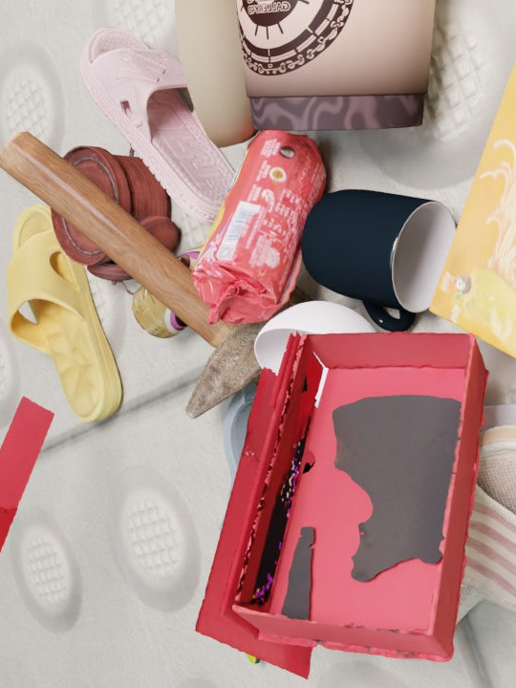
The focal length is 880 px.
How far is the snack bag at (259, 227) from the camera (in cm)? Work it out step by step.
Opposite edges: (303, 134), (214, 323)
Real span across the line of sight ≈ 17.2 cm
Apparent span = √((303 - 214)² + (323 - 134)²) = 209 px
Distance from the camera = focal length · real span / apparent span = 880 · 17.2 / 209 = 72.4 cm
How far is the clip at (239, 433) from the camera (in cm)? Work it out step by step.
Opposite edges: (267, 382), (231, 478)
Real span across the line of sight ≈ 9.9 cm
Apparent span = √((267 - 231)² + (478 - 382)²) = 103 px
Distance from the camera = focal length · real span / apparent span = 880 · 9.9 / 103 = 84.6 cm
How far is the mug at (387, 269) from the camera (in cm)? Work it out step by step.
Opposite edges: (300, 243), (451, 243)
Real span across the line of sight ≈ 11.8 cm
Apparent span = 451 - 300 = 151 px
Distance from the camera = focal length · real span / apparent span = 880 · 11.8 / 151 = 68.8 cm
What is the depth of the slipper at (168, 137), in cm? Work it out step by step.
Opposite edges: (96, 31), (226, 193)
Real span across the line of sight ≈ 19.0 cm
Apparent span = √((226 - 96)² + (193 - 31)²) = 208 px
Distance from the camera = focal length · real span / apparent span = 880 · 19.0 / 208 = 80.4 cm
